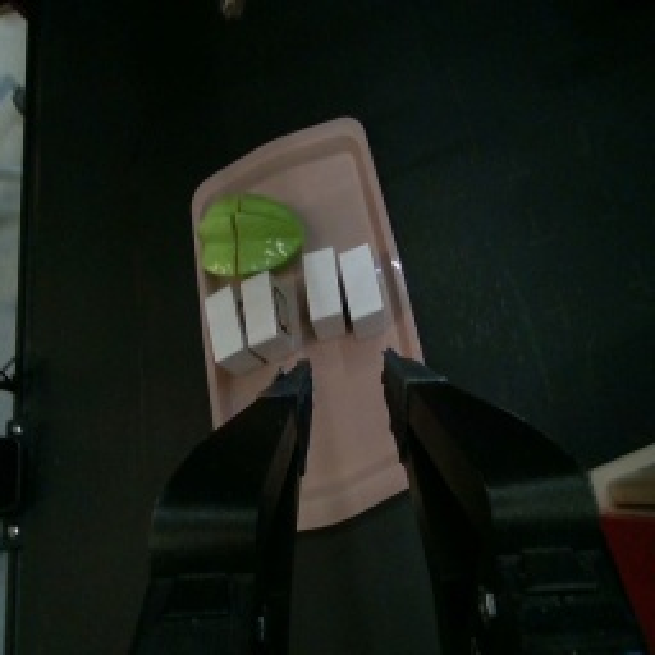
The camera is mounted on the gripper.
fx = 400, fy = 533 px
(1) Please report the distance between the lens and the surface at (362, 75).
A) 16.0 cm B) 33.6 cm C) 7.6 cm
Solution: B) 33.6 cm
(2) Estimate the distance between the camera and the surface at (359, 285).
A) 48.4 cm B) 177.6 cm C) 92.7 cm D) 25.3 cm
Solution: D) 25.3 cm
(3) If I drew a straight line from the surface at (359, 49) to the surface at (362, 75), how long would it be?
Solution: 2.2 cm
